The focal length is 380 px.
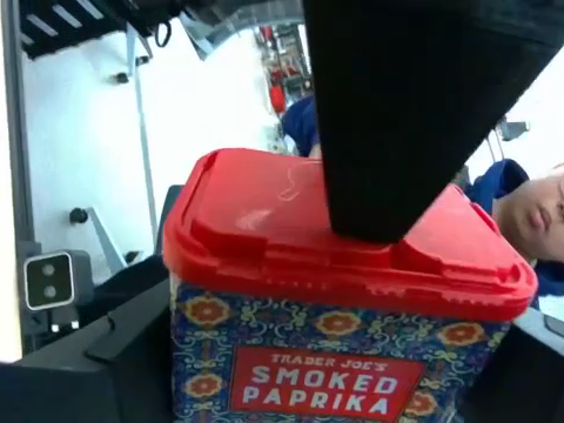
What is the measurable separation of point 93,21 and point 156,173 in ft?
5.365

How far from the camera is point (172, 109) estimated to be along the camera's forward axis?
2.530 metres

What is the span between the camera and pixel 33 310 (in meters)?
0.309

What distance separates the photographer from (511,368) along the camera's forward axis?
0.232 ft

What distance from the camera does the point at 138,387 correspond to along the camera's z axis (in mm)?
68

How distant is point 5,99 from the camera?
1.144 feet

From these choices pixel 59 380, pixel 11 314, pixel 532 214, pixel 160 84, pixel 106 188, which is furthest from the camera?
pixel 160 84

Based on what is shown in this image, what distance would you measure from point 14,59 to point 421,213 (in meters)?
0.448

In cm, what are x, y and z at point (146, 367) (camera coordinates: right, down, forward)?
(-2.5, 2.9, 7.0)

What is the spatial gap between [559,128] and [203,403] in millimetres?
4290

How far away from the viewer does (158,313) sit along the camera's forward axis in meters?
0.075

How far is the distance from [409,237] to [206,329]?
0.037m

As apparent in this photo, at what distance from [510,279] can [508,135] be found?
177.44 inches

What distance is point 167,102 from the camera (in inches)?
97.44

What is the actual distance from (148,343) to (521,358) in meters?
0.068

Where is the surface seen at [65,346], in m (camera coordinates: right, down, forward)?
(-0.035, 0.022, 0.061)

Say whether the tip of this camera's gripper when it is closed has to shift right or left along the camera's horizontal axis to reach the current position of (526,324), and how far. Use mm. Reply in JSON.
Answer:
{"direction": "right", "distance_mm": 36}

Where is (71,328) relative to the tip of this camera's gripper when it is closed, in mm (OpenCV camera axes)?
(-190, 80, 211)

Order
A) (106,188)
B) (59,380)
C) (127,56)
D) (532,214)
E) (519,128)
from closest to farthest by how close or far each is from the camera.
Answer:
1. (59,380)
2. (532,214)
3. (106,188)
4. (127,56)
5. (519,128)

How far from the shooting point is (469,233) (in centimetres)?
6.9

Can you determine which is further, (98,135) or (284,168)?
(98,135)

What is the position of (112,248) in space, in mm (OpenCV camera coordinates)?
(-718, 156, 1598)

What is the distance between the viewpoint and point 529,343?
2.62 inches

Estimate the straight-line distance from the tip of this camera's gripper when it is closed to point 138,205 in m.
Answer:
2.008

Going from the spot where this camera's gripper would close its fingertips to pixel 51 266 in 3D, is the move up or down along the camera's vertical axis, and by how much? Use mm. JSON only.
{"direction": "down", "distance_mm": 25}

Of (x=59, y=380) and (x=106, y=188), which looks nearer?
(x=59, y=380)

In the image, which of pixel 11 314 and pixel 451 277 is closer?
pixel 451 277
